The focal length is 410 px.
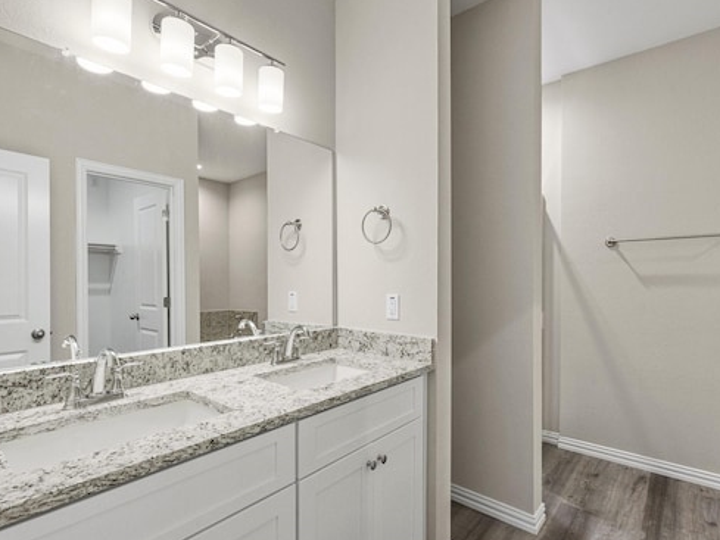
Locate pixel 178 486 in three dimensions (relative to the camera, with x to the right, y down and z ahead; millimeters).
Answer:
(-382, 457, 862)

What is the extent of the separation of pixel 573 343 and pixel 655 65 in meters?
1.80

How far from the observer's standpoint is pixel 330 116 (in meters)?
2.06

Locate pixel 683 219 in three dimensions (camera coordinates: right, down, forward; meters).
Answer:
(1.90, -0.29, 2.44)

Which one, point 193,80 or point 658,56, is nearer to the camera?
point 193,80

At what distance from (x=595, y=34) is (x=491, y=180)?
1.20 meters

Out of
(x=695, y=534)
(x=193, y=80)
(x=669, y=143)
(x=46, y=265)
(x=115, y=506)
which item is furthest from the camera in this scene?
(x=669, y=143)

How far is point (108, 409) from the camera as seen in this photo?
111 centimetres

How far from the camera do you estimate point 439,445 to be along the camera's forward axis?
1.71 meters

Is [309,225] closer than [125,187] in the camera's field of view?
No

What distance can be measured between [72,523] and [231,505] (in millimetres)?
337

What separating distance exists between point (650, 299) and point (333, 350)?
6.59ft

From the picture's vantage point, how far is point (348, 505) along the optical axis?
1.29 m

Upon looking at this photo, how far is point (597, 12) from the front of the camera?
7.47 ft

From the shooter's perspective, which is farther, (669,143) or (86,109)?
(669,143)

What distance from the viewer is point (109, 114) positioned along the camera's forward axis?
4.40 ft

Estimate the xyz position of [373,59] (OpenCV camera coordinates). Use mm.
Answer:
(61, -966, 1937)

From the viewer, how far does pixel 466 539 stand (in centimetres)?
190

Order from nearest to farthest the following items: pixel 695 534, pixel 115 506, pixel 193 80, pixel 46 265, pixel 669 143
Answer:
pixel 115 506
pixel 46 265
pixel 193 80
pixel 695 534
pixel 669 143

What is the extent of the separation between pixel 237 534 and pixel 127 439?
0.41 metres

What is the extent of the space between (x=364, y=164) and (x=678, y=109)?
198 centimetres

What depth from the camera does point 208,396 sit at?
1230mm

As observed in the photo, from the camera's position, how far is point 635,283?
259 centimetres
